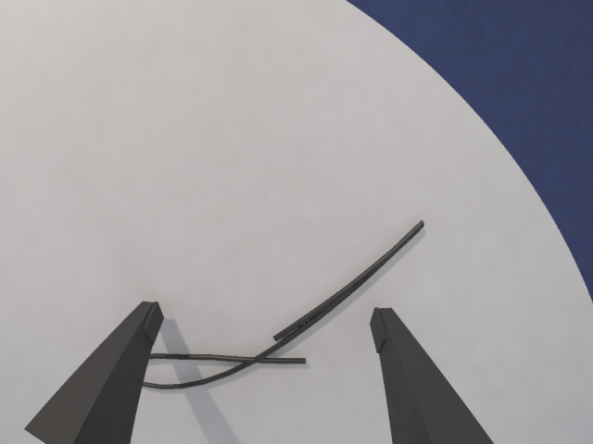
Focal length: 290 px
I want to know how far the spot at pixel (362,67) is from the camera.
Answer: about 115 millimetres
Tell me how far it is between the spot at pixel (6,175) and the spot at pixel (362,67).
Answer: about 211 millimetres
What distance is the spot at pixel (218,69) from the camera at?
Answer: about 112 millimetres
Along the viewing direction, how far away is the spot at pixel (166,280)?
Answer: about 128 millimetres
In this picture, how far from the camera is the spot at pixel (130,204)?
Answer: about 120 millimetres
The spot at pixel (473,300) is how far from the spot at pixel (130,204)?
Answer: about 187 millimetres
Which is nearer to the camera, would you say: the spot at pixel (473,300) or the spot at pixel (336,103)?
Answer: the spot at pixel (336,103)
